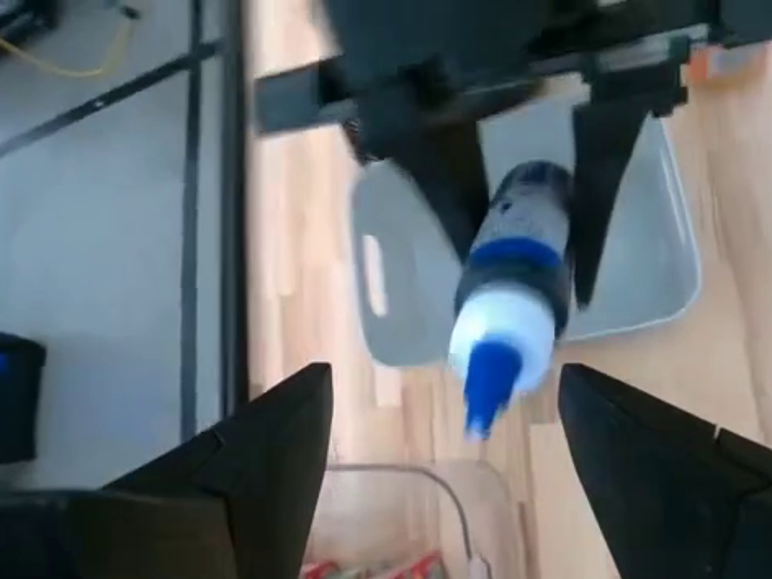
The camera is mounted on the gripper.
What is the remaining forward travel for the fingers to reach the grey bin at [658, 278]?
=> approx. 0.224 m
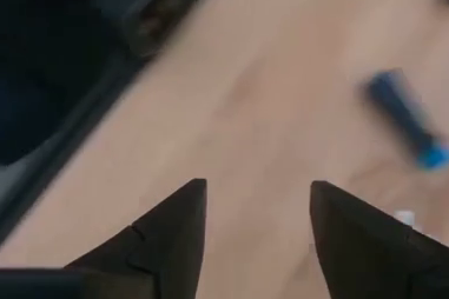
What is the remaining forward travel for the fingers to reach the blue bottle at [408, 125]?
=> approx. 0.118 m
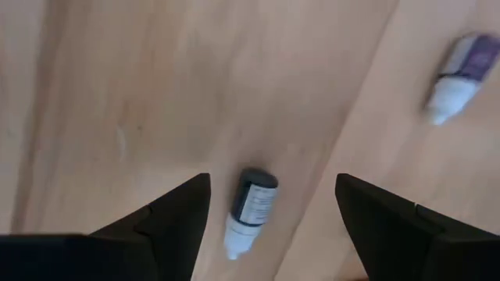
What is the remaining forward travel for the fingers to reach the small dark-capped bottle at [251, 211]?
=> approx. 0.009 m
